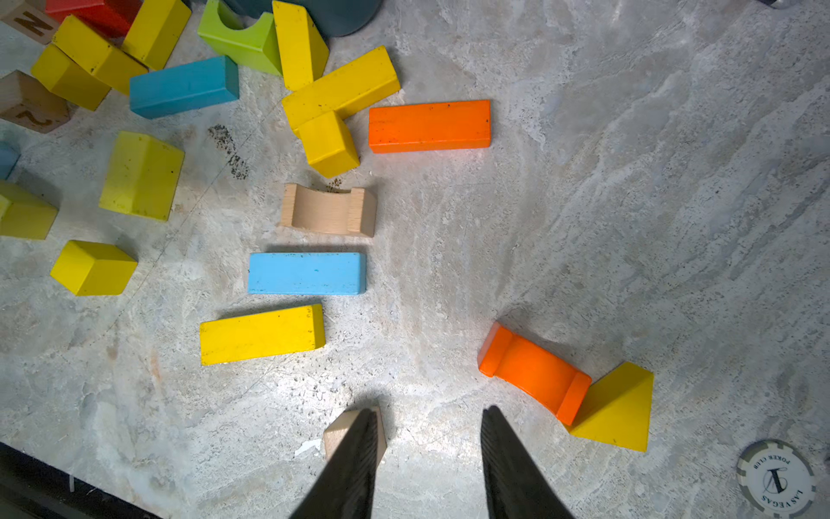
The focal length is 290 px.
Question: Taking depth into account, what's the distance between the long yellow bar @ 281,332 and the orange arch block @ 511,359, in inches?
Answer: 6.4 inches.

